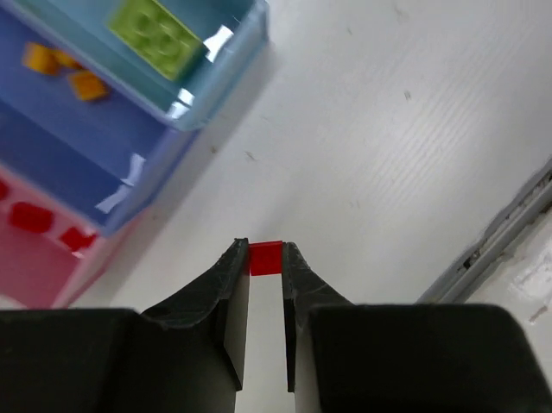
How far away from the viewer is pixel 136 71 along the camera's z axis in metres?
0.227

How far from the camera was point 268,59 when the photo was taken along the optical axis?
231mm

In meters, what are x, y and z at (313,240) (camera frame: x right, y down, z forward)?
(0.029, 0.027, 0.265)

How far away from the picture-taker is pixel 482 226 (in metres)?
0.263

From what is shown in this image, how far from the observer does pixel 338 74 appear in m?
0.233

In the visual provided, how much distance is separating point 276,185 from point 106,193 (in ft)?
0.380

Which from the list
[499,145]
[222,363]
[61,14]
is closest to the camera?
[222,363]

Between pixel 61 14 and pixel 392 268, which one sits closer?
pixel 61 14

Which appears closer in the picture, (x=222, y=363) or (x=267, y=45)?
(x=222, y=363)

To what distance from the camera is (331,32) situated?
22.7 cm

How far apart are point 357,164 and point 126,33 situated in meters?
0.174

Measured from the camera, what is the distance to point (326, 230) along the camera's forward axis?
263 mm

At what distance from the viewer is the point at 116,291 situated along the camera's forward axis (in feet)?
0.908

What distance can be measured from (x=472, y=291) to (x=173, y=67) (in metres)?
0.286

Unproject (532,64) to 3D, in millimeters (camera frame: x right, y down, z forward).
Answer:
(178, -99, 232)

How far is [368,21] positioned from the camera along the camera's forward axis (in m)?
0.225

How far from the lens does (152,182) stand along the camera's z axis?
0.200 m

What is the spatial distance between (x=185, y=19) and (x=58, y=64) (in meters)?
0.090

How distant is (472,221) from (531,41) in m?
0.130

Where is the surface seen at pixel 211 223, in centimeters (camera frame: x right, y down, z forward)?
(-5.0, 1.3, 26.1)

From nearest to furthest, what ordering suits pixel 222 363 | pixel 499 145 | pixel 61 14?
pixel 222 363, pixel 61 14, pixel 499 145

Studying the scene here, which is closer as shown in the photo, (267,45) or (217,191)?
(267,45)
